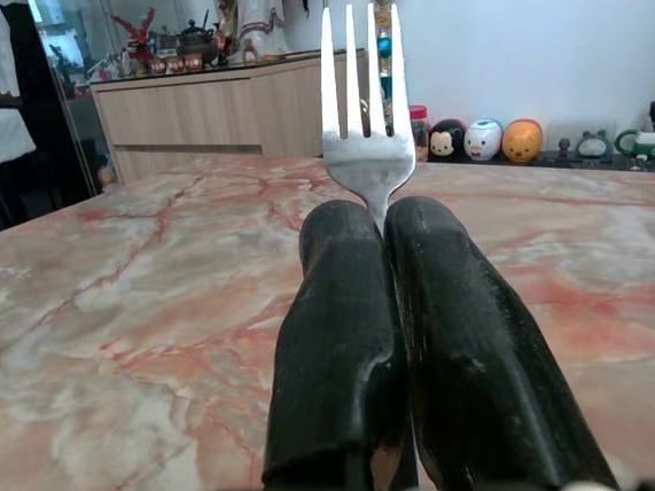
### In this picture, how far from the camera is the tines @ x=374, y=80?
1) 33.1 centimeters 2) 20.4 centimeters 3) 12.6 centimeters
3) 12.6 centimeters

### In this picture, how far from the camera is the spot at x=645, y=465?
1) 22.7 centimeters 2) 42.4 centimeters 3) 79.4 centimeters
1) 22.7 centimeters

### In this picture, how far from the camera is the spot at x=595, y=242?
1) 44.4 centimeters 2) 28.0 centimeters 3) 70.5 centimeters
1) 44.4 centimeters

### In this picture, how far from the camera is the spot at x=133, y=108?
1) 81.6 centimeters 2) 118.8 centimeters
2) 118.8 centimeters

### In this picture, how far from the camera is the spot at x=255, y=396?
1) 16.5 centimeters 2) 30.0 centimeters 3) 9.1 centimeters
2) 30.0 centimeters

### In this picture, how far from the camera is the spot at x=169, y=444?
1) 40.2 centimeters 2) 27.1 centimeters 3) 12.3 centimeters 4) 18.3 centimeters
2) 27.1 centimeters

